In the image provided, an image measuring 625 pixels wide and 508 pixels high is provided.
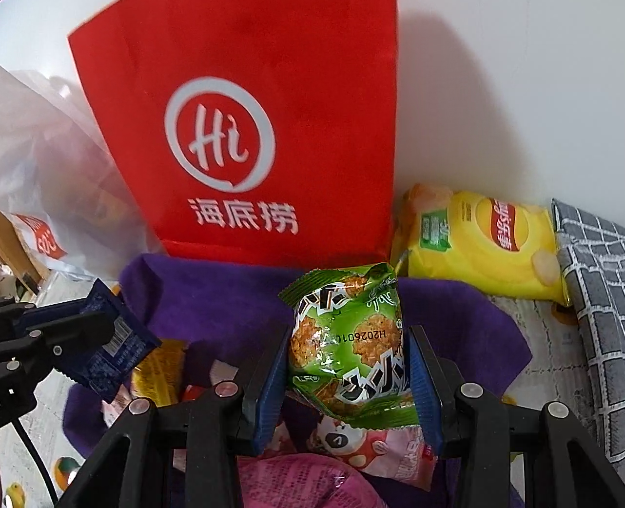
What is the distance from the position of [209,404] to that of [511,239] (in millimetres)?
274

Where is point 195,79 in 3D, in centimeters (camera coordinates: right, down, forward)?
(-7.2, -10.1, 14.6)

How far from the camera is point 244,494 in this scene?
10.1cm

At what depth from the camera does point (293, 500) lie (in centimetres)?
10.0

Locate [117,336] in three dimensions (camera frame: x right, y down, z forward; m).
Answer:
(-0.109, 0.044, 0.137)

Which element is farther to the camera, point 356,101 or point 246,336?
point 246,336

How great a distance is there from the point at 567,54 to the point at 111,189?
478 millimetres

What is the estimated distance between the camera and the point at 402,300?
0.23m

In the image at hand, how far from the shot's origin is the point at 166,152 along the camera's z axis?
7.65 inches

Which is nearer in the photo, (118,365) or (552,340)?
(118,365)

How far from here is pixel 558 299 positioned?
21.2 centimetres

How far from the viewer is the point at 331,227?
0.21 meters

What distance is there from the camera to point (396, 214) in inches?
11.34

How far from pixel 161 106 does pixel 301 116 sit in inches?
3.87

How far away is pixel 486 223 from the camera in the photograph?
24.4 cm

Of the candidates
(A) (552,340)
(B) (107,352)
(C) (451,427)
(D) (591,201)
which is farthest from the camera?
(D) (591,201)

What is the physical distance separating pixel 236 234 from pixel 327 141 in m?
0.12

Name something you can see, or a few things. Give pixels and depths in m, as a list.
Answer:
- green snack bag (348, 344): 0.096 m
- cloth (221, 290): 0.277 m
- yellow chip bag (485, 242): 0.234 m
